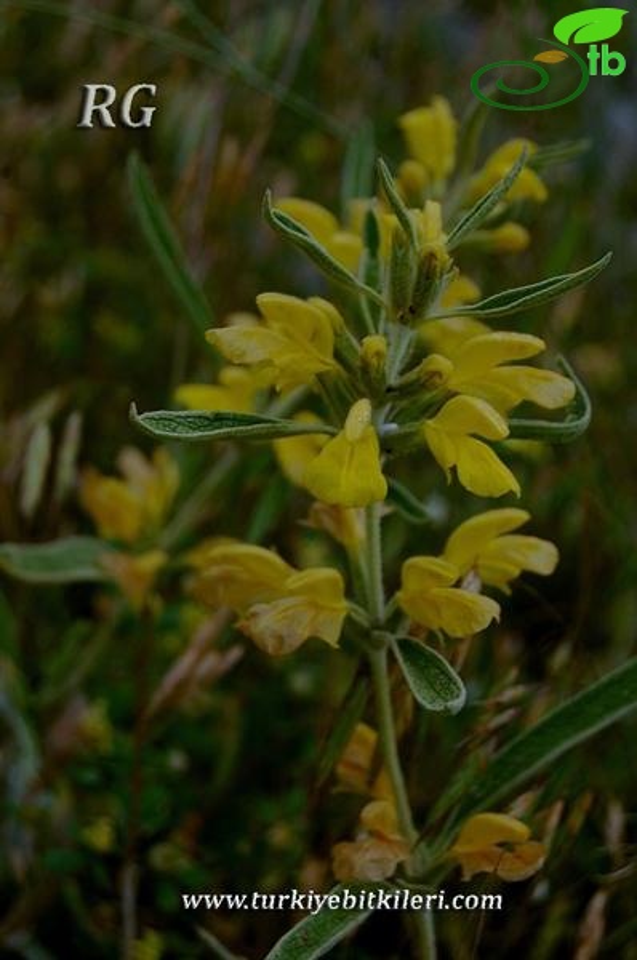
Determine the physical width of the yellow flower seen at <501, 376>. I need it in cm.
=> 1.6
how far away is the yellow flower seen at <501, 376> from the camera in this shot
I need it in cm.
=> 42.2
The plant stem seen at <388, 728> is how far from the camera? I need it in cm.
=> 43.3
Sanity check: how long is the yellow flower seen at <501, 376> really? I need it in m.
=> 0.031
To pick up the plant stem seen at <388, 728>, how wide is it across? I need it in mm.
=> 3
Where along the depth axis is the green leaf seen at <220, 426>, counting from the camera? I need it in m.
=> 0.410
